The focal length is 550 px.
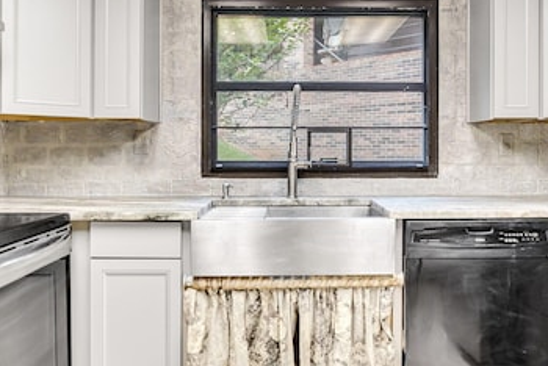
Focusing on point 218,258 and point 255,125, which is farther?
point 255,125

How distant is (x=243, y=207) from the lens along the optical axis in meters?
2.73

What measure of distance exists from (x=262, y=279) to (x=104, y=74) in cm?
119

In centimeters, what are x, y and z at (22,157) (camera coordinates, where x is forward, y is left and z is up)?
(289, 129, 14)

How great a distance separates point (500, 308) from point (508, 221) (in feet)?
1.19

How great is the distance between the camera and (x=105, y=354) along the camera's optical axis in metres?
2.27

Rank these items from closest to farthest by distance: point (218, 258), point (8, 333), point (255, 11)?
point (8, 333), point (218, 258), point (255, 11)

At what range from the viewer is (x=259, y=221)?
2.21 m

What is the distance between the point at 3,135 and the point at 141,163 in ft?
2.30

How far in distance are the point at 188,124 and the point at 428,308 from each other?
1.51m

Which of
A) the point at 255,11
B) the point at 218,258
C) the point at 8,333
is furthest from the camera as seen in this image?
the point at 255,11

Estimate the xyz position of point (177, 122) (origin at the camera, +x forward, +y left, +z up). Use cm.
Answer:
(292, 51, 32)

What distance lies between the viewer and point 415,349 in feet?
7.49

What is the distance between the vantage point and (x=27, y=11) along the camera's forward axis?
90.8 inches

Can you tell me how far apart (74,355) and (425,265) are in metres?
1.46

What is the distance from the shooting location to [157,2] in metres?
2.79

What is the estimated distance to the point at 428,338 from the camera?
2276mm

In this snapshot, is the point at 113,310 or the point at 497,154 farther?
the point at 497,154

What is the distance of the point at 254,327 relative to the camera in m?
2.25

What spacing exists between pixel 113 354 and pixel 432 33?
7.17 ft

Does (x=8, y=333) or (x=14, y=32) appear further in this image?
(x=14, y=32)

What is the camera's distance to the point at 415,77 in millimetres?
2926

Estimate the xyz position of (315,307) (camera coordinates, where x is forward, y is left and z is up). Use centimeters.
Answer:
(223, -17, -49)
